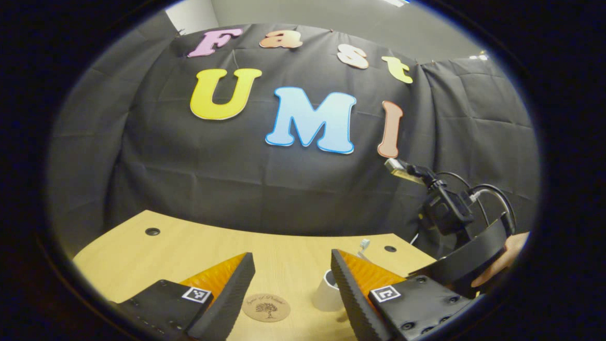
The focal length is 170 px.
depth of the cup at pixel 325,298
A rough figure will do. Spell it out. two hundred thirty-one millimetres
How far is the cup at pixel 325,298 away from the surface at 209,117? A rough figure will do. Spell it out. eight hundred sixty-six millimetres
How far is the surface at 311,288 located from the surface at 341,180? A rough figure will do. Spell it out. five hundred forty-one millimetres
Tell me the distance from the camera to the surface at 223,68. A rough figure will do. Spell it out. six hundred forty-five millimetres
How far is the surface at 311,288 from me, looking through this camera? A rough figure will do. Spell it out. three hundred twenty-two millimetres
